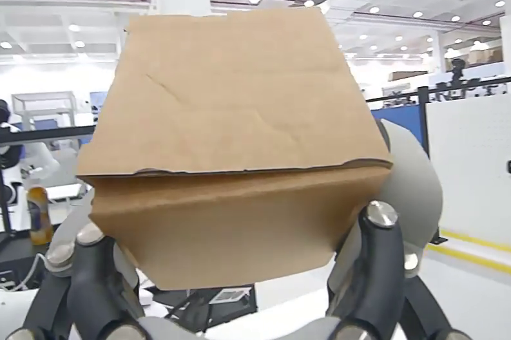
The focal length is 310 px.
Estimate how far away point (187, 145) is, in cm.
8.7
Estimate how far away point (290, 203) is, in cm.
8.4
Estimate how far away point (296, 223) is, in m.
0.093
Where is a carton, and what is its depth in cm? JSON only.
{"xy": [230, 118], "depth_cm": 9.3}
